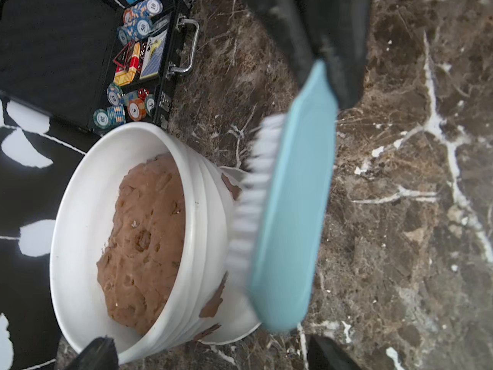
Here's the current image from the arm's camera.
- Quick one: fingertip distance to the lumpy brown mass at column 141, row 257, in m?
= 0.195
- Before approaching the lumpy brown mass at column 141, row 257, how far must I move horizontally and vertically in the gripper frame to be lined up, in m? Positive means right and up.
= [-0.074, -0.086]
